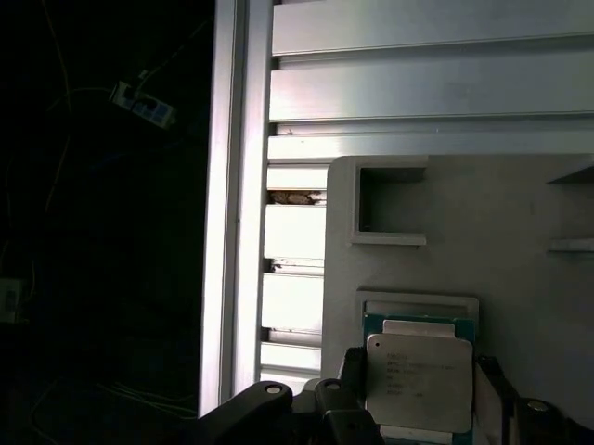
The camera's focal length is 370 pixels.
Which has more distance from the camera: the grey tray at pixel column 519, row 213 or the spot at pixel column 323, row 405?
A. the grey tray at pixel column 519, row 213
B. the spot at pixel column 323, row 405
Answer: A
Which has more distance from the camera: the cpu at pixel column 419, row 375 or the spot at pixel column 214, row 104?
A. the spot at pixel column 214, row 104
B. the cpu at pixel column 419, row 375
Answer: A
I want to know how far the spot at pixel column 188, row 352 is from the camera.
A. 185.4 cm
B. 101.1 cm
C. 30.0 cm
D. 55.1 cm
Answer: B
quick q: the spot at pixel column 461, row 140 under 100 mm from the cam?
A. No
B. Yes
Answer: A
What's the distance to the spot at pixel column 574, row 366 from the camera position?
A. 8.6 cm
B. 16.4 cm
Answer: B
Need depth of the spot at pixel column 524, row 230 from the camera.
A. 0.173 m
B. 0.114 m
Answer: A
